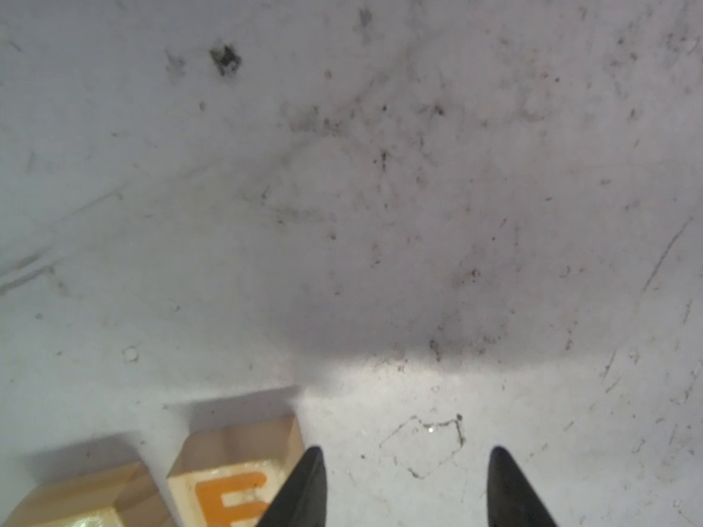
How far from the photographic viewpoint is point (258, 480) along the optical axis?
0.355 ft

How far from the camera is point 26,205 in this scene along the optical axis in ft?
0.335

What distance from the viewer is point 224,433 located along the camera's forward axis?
119 millimetres

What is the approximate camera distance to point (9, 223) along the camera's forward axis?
10.4 centimetres

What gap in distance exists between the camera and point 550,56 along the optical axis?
3.34 inches

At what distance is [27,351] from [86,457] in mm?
33

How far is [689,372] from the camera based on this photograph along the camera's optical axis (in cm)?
11.0

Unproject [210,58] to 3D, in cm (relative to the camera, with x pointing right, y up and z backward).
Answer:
(-3.0, 4.2, -9.0)

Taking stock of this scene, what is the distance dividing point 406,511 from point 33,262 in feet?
0.397

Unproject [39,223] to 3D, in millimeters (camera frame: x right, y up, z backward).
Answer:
(-70, 9, -103)

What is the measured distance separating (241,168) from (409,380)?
0.069m

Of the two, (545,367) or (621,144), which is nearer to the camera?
(621,144)

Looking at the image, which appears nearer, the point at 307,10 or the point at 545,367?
the point at 307,10

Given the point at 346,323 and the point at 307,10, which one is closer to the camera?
the point at 307,10

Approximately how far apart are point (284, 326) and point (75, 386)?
5.6cm

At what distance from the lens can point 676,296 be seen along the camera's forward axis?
0.336 feet

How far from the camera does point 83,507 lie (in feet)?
0.375
